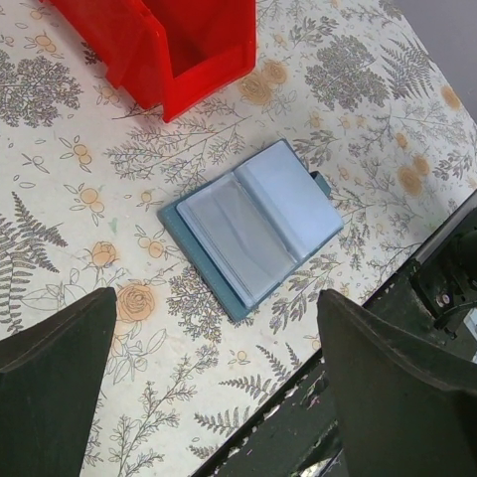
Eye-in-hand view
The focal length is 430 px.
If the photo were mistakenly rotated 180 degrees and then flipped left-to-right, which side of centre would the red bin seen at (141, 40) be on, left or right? left
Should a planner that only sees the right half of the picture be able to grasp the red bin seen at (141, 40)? no
